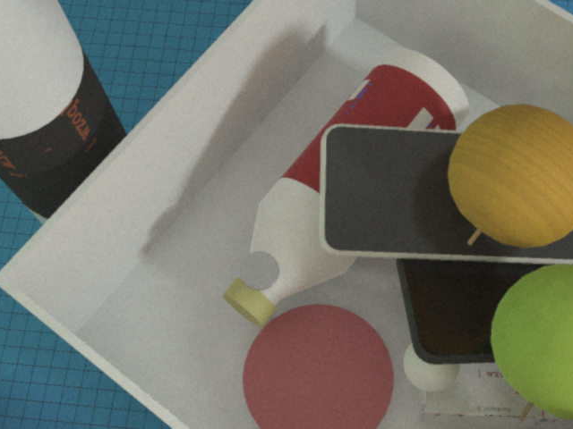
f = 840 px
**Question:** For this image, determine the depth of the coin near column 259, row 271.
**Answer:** 47.6 centimetres

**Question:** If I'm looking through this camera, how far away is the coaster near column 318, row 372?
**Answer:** 50.3 centimetres

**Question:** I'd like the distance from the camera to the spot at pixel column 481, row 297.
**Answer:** 45.6 centimetres

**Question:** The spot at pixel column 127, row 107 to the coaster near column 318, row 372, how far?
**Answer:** 22.8 centimetres

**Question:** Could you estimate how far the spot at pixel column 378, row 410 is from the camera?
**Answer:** 49.3 centimetres

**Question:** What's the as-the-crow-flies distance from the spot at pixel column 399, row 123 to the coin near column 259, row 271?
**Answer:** 12.0 centimetres

